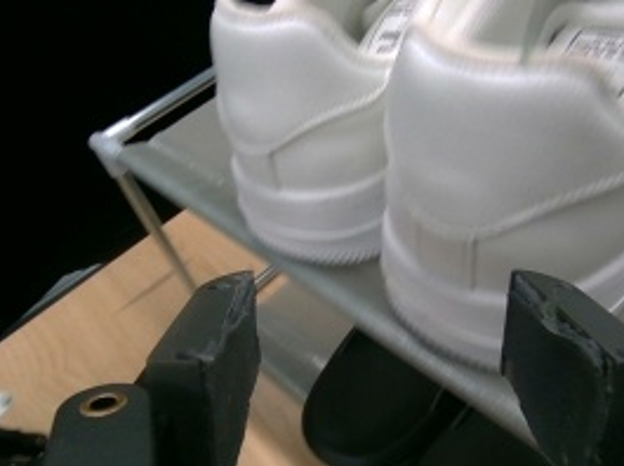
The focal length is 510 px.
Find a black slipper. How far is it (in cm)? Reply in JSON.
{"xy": [377, 408], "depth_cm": 34.0}
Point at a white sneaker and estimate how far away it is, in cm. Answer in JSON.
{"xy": [304, 52], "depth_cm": 16.3}
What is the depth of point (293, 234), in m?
0.207
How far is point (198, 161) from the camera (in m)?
0.294
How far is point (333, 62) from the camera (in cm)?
16.5
